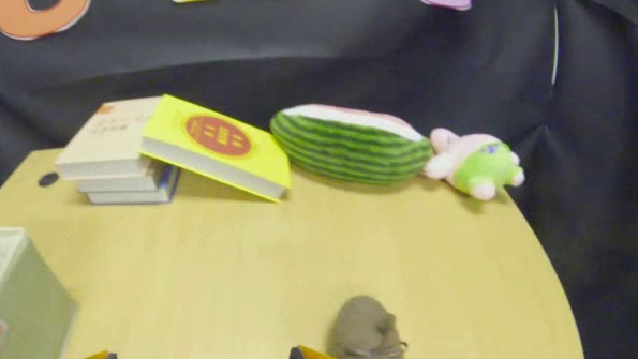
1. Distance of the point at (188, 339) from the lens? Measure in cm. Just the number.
36.8
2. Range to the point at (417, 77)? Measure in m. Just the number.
0.894
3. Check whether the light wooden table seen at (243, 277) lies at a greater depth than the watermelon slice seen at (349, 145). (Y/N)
N
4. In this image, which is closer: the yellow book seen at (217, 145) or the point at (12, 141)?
yellow book seen at (217, 145)
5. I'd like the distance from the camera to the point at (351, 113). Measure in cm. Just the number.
63.8
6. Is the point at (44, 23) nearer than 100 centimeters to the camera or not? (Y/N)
Y
